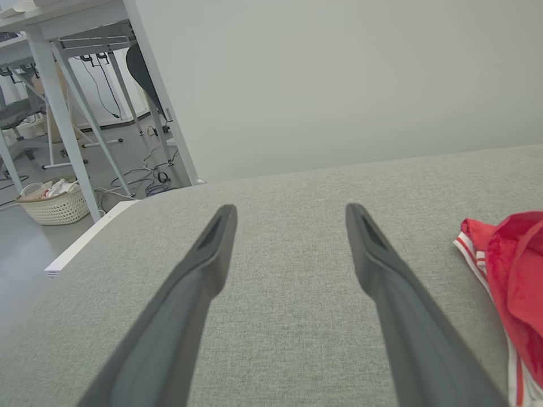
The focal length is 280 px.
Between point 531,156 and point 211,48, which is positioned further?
point 211,48

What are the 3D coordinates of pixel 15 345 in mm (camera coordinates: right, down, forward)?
(-264, 147, 283)

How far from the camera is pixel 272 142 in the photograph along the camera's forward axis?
2.394ft

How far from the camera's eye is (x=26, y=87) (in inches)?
83.94

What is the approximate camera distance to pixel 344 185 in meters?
0.408

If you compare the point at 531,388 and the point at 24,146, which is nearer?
the point at 531,388

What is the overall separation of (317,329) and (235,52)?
1.982 feet

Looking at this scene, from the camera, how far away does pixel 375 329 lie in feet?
0.720

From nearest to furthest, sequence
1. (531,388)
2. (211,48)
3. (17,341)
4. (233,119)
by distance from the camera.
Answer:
(531,388), (17,341), (211,48), (233,119)

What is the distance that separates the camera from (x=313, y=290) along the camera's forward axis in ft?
0.858

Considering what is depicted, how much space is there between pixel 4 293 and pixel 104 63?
6.798 feet

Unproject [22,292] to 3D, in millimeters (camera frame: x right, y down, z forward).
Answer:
(-987, 355, 1095)

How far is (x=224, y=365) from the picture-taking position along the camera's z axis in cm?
22.5

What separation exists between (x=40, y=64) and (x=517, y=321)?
1.276 metres

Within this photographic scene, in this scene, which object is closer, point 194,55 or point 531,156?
point 531,156

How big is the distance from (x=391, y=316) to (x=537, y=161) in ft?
1.566

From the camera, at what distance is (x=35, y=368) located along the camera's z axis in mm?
253

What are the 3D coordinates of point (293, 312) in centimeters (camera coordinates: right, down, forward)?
(2.0, 9.7, 24.8)

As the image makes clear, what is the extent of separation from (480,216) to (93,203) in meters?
1.319

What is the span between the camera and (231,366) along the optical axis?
22.3 centimetres

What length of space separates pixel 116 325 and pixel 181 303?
0.264 metres

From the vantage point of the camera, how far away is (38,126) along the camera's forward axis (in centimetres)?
251.2

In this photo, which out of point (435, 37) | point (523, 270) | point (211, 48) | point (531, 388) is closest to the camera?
point (531, 388)
